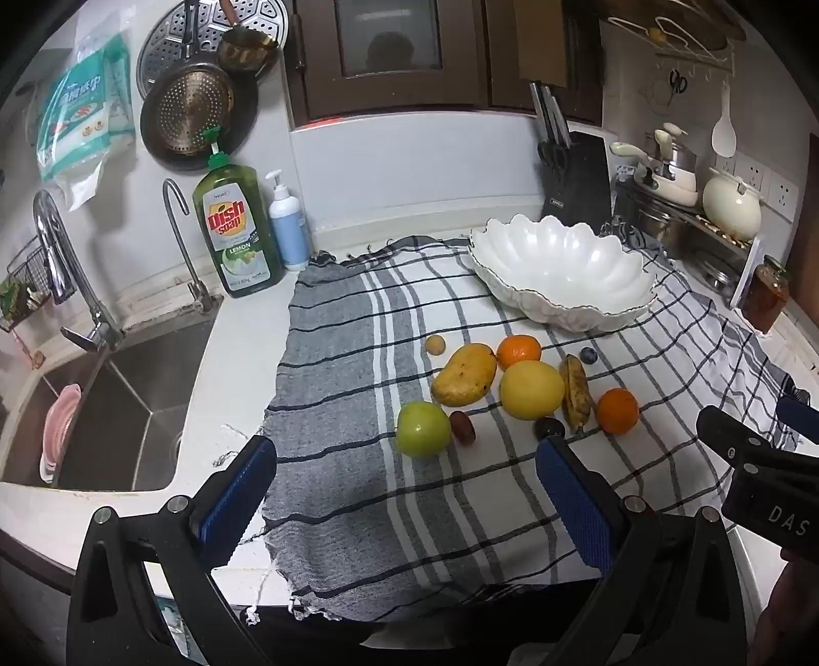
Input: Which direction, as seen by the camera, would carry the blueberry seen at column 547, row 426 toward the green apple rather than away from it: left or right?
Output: Left
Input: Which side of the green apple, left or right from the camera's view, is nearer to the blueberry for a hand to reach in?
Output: Right
